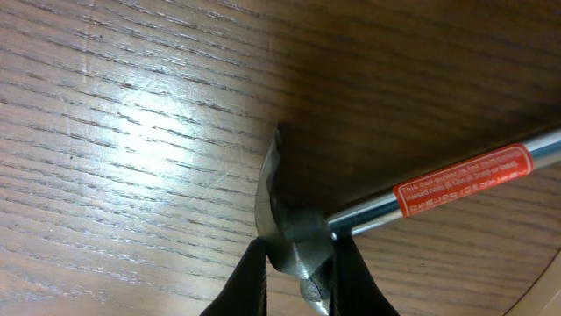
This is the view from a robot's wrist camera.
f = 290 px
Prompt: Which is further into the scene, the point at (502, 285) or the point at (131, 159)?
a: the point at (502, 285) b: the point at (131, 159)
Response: a

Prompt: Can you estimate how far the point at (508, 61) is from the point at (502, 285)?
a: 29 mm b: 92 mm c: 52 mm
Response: b

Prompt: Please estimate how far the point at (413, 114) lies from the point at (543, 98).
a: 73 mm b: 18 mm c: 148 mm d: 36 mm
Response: d

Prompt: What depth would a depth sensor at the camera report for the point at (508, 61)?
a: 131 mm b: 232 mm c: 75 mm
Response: c

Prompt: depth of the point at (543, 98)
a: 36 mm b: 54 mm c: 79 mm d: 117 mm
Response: c

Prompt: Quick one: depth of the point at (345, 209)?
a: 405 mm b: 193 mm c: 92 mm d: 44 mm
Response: c

